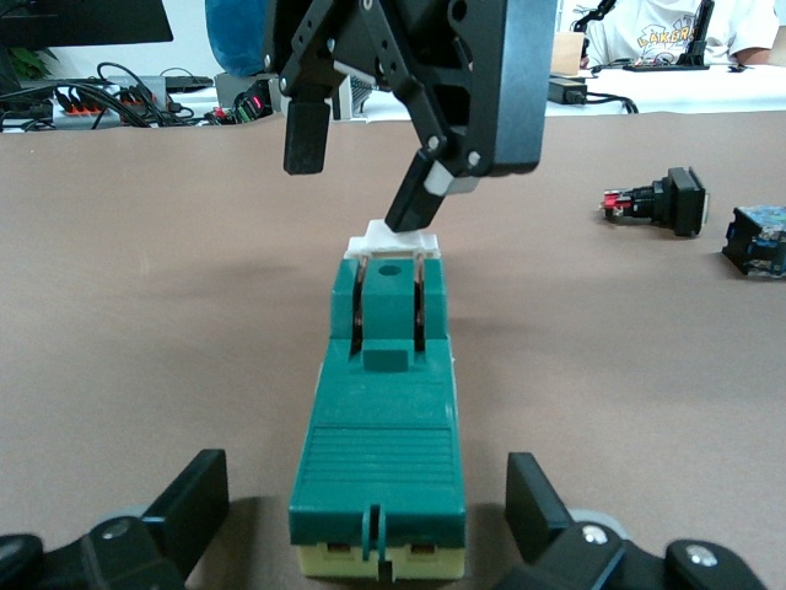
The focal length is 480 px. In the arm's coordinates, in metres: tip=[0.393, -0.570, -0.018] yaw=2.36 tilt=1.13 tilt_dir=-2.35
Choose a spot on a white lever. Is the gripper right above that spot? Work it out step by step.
White lever: at (393, 237)
Where the gripper would land: (366, 480)
Offset right in the picture ≈ 0.010 m
Offset up in the picture ≈ 0.083 m
Picture right, in the arm's axes = (cos(yaw), sin(yaw)) = (cos(2.36), sin(2.36)) = (-0.710, 0.704)
Picture up, in the arm's axes = (-sin(yaw), cos(yaw)) = (-0.704, -0.710)
Move = offset right × picture right + offset up × picture up = 0.010 × (-0.710, 0.704) + 0.083 × (-0.704, -0.710) = (-0.066, -0.052) m
Goal = tip + move = (0.393, -0.570) + (-0.066, -0.052) = (0.327, -0.622) m
Length of the move = √((-0.066)² + (-0.052)²) = 0.084 m
Lined up (within 0.02 m)? 0.084 ≥ 0.02, so no
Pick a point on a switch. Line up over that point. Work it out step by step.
Switch: at (383, 430)
Where the gripper would land: (366, 480)
Offset right in the picture ≈ 0.007 m
Offset up in the picture ≈ -0.016 m (as if seen from straight overhead; perspective puts the point's pixel above the landing spot)
Picture right, in the arm's axes = (cos(yaw), sin(yaw)) = (cos(2.36), sin(2.36)) = (-0.710, 0.704)
Picture up, in the arm's axes = (-sin(yaw), cos(yaw)) = (-0.704, -0.710)
Move = offset right × picture right + offset up × picture up = 0.007 × (-0.710, 0.704) + (-0.016) × (-0.704, -0.710) = (0.006, 0.016) m
Goal = tip + move = (0.393, -0.570) + (0.006, 0.016) = (0.399, -0.554) m
Length of the move = √(0.006² + 0.016²) = 0.017 m
Already lined up (within 0.02 m)? 0.017 < 0.02, so yes
